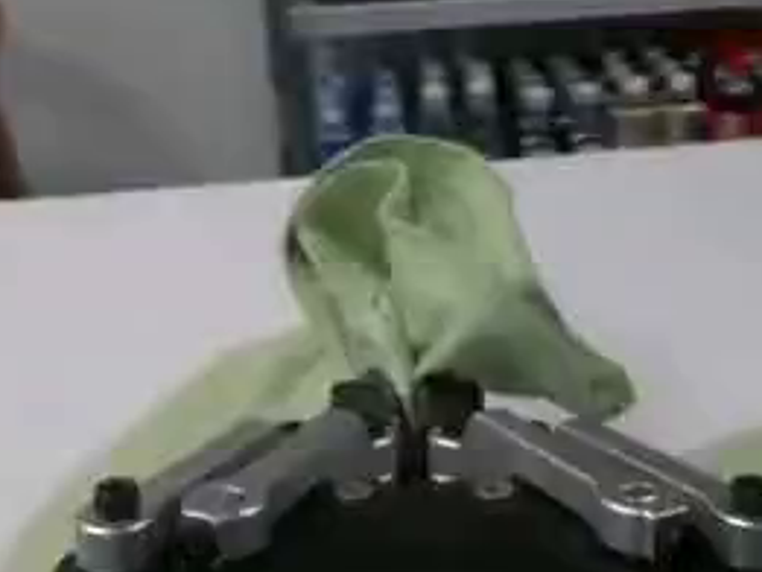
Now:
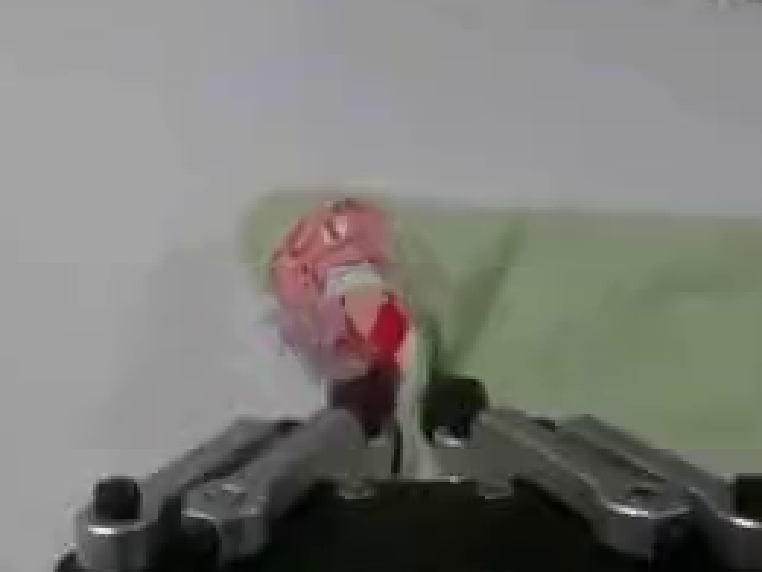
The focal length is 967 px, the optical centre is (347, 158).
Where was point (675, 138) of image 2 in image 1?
[611, 330]
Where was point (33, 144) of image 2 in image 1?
[34, 494]
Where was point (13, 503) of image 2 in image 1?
out of view
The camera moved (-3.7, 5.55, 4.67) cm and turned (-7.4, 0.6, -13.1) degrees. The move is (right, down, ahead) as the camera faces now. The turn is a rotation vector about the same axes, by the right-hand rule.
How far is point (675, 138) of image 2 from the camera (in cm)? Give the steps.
Same point in image 1: (611, 330)
Lens distortion: small
With the camera's turn undone = (611, 330) rotated by (7.4, -0.6, 13.1) degrees = (565, 257)
Shift in y = 257 - 138 = 119 px
Pixels from centre = 257 - 158 = 99 px
Depth = (focal length · move down - pixels from centre · move ahead) / shift = (967 · 5.55 - 99 · 4.67) / 119 = (5366.85 - 462.33) / 119 = 4904.52 / 119 = 41.2 cm
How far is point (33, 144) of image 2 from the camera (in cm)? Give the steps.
Same point in image 1: (34, 494)
Lens distortion: small
With the camera's turn undone = (34, 494) rotated by (7.4, -0.6, 13.1) degrees = (-20, 284)
Shift in y = 284 - 144 = 140 px
Pixels from centre = 284 - 158 = 126 px
Depth = (focal length · move down - pixels from centre · move ahead) / shift = (967 · 5.55 - 126 · 4.67) / 140 = (5366.85 - 588.42) / 140 = 4778.43 / 140 = 34.1 cm
